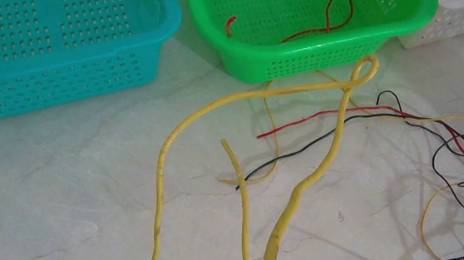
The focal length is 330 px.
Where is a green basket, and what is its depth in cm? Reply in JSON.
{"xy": [274, 6], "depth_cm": 43.6}
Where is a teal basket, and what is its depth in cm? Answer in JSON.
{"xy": [67, 23], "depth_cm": 38.7}
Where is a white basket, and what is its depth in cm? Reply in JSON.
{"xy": [449, 23], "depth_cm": 40.6}
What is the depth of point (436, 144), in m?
0.385
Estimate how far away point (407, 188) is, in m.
0.359
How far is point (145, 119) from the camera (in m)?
0.355
